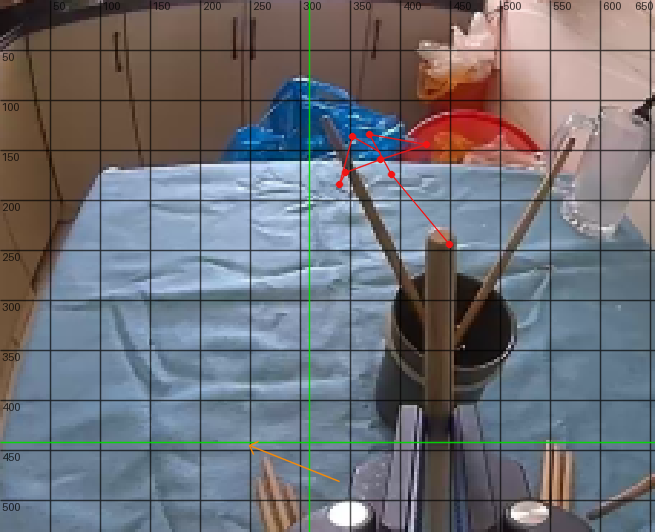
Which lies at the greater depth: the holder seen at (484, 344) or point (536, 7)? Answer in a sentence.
As for the holder seen at (484, 344) and point (536, 7), the farther away is point (536, 7).
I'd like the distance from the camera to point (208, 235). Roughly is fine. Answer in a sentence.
The depth of point (208, 235) is 48 cm.
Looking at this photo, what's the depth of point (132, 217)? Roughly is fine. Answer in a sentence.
The distance between the lens and point (132, 217) is 50 cm.
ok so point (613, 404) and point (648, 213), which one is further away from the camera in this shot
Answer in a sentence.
Given point (613, 404) and point (648, 213), the farther one from the lens is point (648, 213).
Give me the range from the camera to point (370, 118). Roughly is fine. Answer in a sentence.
The estimated depth of point (370, 118) from the camera is 85 cm.
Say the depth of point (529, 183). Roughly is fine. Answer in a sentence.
In camera coordinates, point (529, 183) has a depth of 60 cm.
